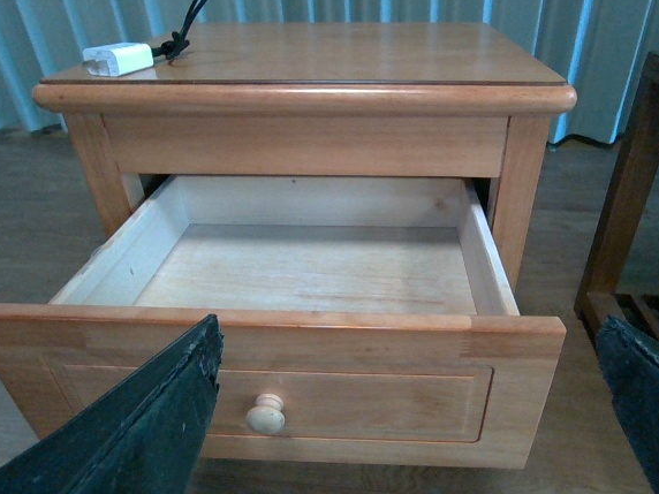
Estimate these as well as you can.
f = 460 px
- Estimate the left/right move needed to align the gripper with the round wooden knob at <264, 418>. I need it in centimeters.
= 7.2 left
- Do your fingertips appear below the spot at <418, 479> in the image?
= no
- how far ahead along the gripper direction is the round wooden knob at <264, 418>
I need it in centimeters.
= 11.4
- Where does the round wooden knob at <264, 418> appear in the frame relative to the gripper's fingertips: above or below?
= below
